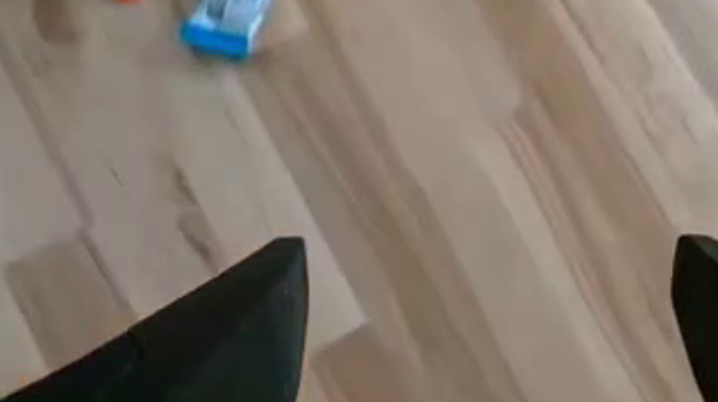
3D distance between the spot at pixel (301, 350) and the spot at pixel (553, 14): 13.3 inches
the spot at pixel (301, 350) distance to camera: 4.0 inches
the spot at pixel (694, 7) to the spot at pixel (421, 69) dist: 6.6 inches
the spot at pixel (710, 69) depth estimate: 15.6 inches
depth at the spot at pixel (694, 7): 15.8 inches
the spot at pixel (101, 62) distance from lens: 14.5 inches
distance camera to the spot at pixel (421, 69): 15.0 inches
